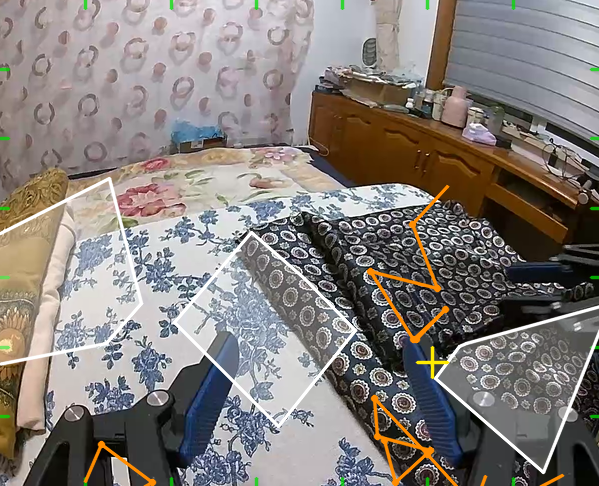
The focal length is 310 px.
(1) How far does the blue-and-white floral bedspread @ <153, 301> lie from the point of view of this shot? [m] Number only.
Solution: 0.24
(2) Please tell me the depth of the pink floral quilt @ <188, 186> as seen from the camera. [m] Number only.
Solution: 1.02
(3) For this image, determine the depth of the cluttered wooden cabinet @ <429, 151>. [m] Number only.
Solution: 1.32
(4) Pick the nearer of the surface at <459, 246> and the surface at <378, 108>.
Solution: surface at <459, 246>
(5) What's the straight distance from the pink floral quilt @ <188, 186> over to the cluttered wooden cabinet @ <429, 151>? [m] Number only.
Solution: 1.05
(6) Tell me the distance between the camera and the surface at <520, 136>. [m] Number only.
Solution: 1.20
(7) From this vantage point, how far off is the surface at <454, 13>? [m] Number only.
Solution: 1.32
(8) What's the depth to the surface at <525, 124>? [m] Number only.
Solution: 1.23
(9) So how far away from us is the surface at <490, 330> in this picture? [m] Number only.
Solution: 0.22
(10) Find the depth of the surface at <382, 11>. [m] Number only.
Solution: 1.61
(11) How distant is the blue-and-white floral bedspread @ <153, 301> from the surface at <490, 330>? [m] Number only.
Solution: 0.29
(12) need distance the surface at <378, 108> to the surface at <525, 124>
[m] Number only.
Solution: 0.82
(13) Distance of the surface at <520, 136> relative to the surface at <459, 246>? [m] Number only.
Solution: 1.38
